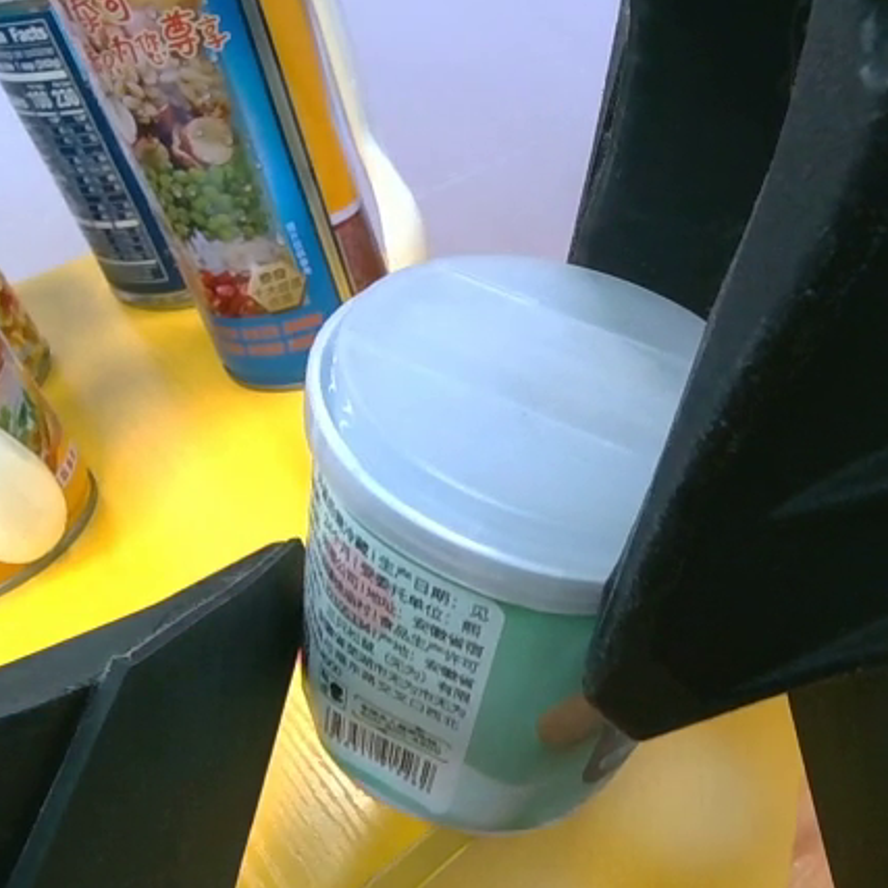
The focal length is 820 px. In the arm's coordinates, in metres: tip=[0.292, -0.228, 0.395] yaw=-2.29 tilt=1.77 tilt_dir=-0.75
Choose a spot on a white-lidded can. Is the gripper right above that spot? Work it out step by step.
White-lidded can: at (491, 402)
Going straight down, the gripper lands at: (539, 572)
Offset right in the image ≈ 0.003 m
Offset up in the image ≈ -0.021 m (measured parallel to the ground, though from here the point appears above the landing spot)
Image right, in the arm's axes = (cos(yaw), sin(yaw)) = (cos(-2.29), sin(-2.29)) = (-0.659, -0.752)
Image up, in the arm's axes = (-sin(yaw), cos(yaw)) = (0.752, -0.659)
Move = offset right × image right + offset up × image up = 0.003 × (-0.659, -0.752) + (-0.021) × (0.752, -0.659) = (-0.018, 0.012) m
Target = tip + move = (0.292, -0.228) + (-0.018, 0.012) = (0.274, -0.216) m
Distance to move = √((-0.018)² + 0.012²) = 0.022 m
Lined up (within 0.02 m)? 0.022 ≥ 0.02, so no
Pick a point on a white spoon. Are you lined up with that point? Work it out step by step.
White spoon: at (5, 504)
Going straight down, the gripper lands at: (539, 572)
Offset right in the image ≈ -0.133 m
Offset up in the image ≈ 0.041 m
Image right, in the arm's axes = (cos(yaw), sin(yaw)) = (cos(-2.29), sin(-2.29)) = (-0.659, -0.752)
Image up, in the arm's axes = (-sin(yaw), cos(yaw)) = (0.752, -0.659)
Move = offset right × image right + offset up × image up = -0.133 × (-0.659, -0.752) + 0.041 × (0.752, -0.659) = (0.118, 0.073) m
Target = tip + move = (0.292, -0.228) + (0.118, 0.073) = (0.410, -0.155) m
Distance to move = √(0.118² + 0.073²) = 0.139 m
Lined up (within 0.02 m)? 0.139 ≥ 0.02, so no
